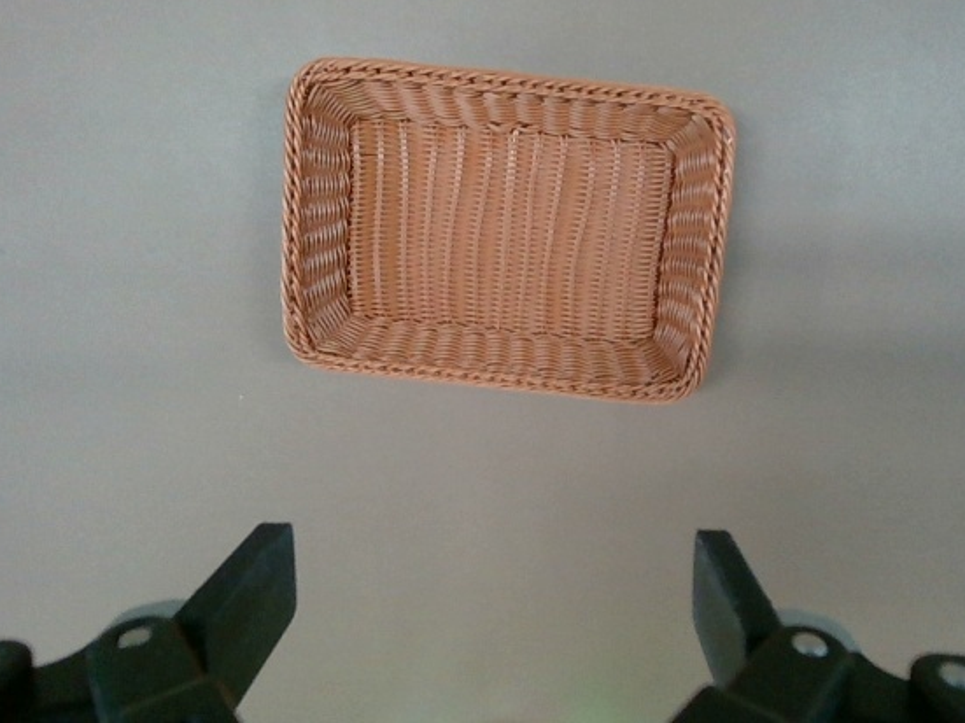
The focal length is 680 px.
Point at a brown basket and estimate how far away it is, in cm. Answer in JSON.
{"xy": [494, 228], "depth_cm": 58.7}
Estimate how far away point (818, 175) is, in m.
0.578
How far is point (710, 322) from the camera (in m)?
0.539
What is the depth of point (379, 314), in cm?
60.4
